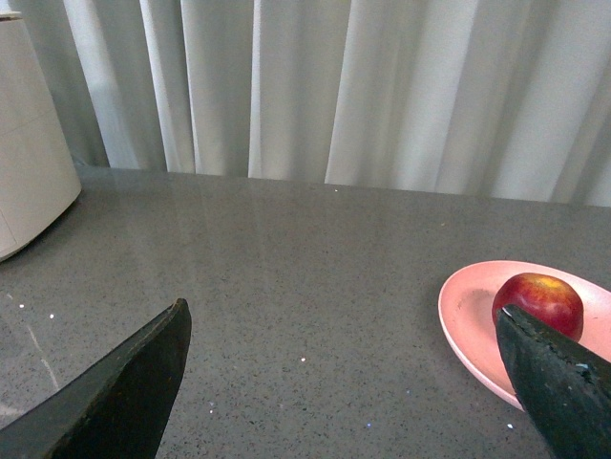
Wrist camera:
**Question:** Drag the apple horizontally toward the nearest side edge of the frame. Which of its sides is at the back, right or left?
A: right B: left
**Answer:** B: left

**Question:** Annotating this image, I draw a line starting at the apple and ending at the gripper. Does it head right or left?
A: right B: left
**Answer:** B: left

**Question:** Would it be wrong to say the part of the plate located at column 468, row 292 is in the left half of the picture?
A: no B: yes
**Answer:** B: yes

